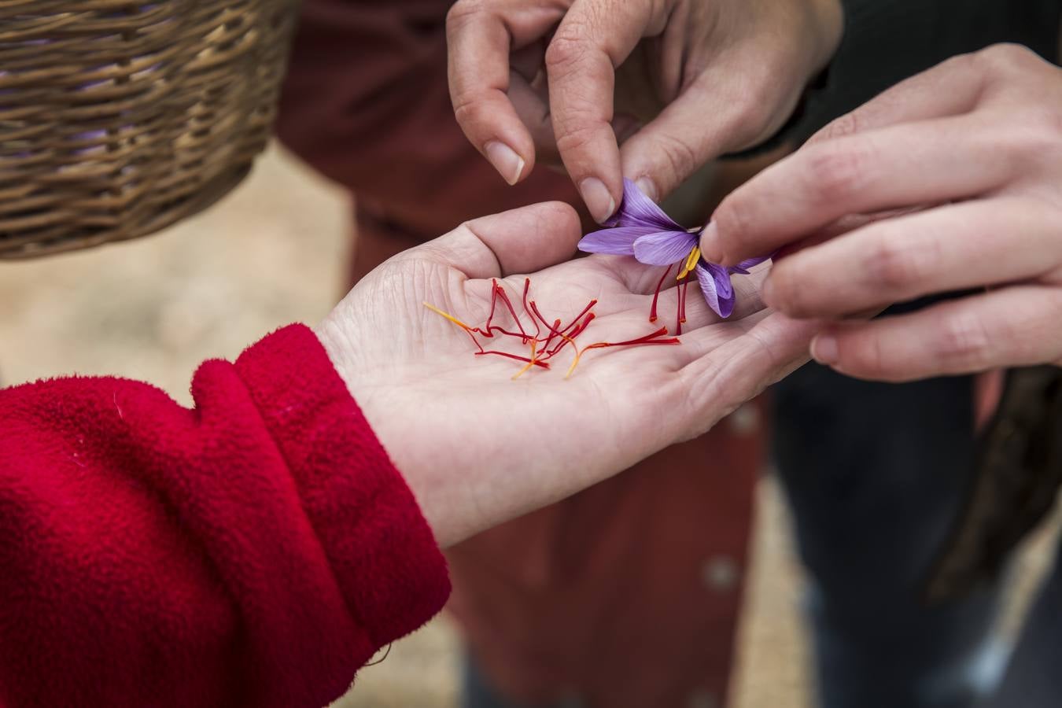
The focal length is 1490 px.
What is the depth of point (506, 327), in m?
0.465
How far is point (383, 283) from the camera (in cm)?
45.2
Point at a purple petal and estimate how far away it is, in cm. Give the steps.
Position in the image: (613, 240)
Endpoints: (579, 246), (655, 230)
Apparent span = sqrt((655 - 579)**2 + (246 - 230)**2) = 78 px
True span ~ 2.4 cm
Depth = focal length * true span / apparent span = 1490 * 2.4 / 78 = 45.8 cm
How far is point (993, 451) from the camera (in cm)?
57.4
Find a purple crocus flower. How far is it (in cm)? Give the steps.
Position in the image: (666, 248)
Endpoints: (613, 218), (731, 285)
Apparent span = sqrt((731 - 613)**2 + (285 - 218)**2) = 136 px
True span ~ 4.2 cm
Depth = focal length * true span / apparent span = 1490 * 4.2 / 136 = 46.0 cm
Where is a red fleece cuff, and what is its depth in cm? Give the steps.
Position in the image: (348, 488)
Endpoints: (271, 334), (418, 625)
Apparent span = sqrt((418 - 271)**2 + (625 - 334)**2) = 326 px
True span ~ 8.8 cm
Depth = focal length * true span / apparent span = 1490 * 8.8 / 326 = 40.2 cm
